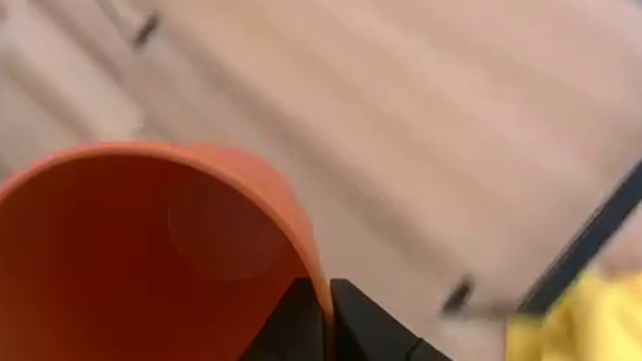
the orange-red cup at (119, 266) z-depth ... 14.6 cm
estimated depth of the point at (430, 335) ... 39.9 cm
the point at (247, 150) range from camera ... 45.2 cm
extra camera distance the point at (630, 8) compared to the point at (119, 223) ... 33.4 cm
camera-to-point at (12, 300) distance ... 10.7 cm
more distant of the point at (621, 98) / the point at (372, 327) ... the point at (621, 98)
